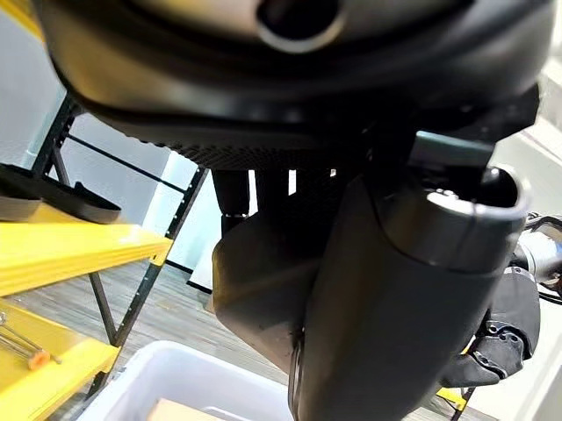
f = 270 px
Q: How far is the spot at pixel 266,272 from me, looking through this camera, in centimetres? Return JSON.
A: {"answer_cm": 8.4}
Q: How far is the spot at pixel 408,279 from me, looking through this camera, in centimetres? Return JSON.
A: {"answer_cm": 5.4}
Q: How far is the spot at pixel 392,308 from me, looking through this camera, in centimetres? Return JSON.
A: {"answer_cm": 5.7}
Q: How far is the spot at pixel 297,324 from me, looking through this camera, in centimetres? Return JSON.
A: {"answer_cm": 9.1}
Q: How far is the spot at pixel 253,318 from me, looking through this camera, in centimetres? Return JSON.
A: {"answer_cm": 9.2}
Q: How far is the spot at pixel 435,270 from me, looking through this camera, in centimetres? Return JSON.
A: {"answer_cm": 5.2}
